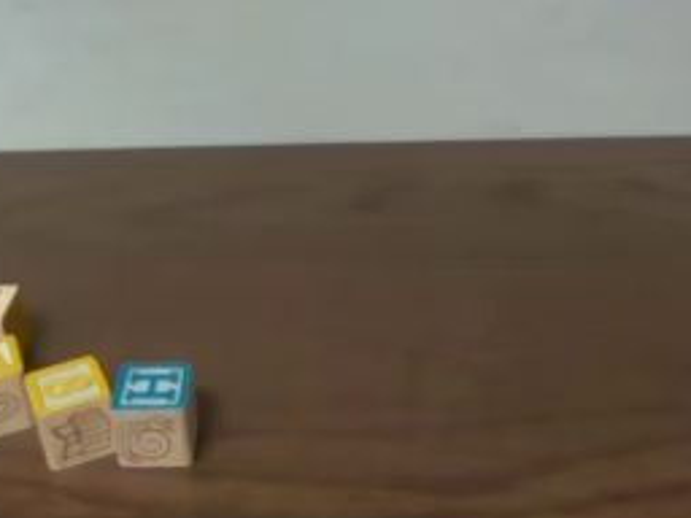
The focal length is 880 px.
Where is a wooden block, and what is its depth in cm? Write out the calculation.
Location: (66, 387)
Edge pixels: (60, 366), (88, 459)
Apparent size = sqrt((88 - 60)**2 + (459 - 366)**2) = 97 px
Actual size ~ 3.9 cm
Depth = focal length * actual size / apparent size = 880 * 3.9 / 97 = 35.4 cm
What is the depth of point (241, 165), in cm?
58.8
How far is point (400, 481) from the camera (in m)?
0.33
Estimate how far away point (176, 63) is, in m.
0.59
